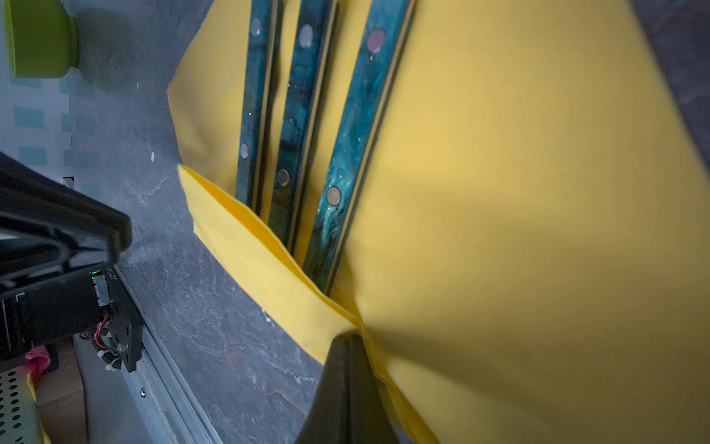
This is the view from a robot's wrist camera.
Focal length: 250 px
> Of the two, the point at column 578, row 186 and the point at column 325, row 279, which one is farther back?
point at column 325, row 279
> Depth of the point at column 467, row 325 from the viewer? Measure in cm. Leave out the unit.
7.2
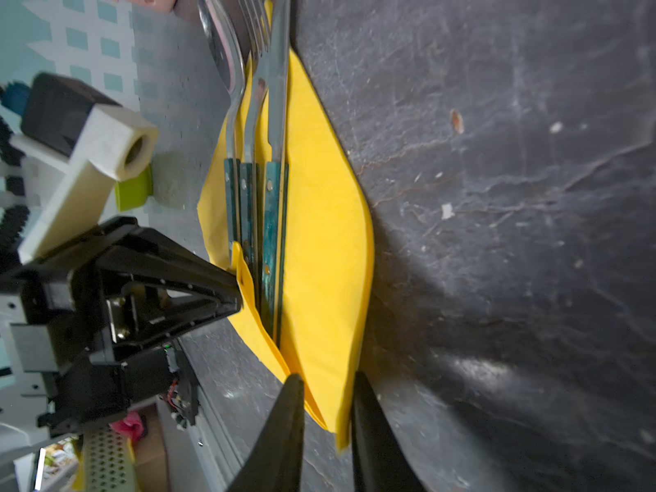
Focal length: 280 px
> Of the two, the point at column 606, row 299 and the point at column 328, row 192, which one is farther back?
point at column 328, row 192
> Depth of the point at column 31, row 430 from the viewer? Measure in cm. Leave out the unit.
30.6
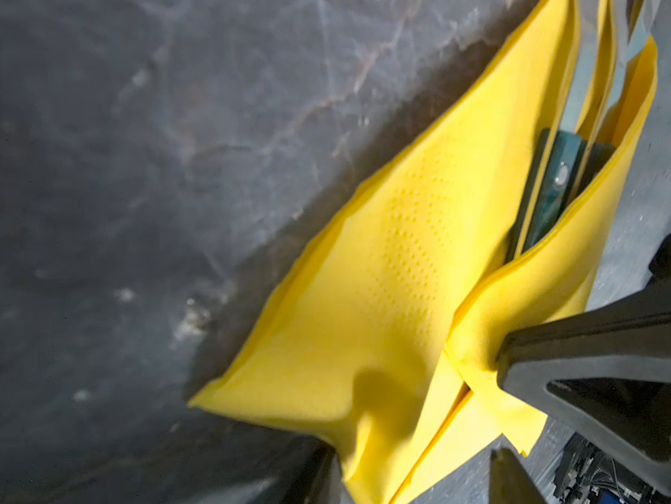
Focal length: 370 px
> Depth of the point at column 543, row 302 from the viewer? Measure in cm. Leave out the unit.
11.9
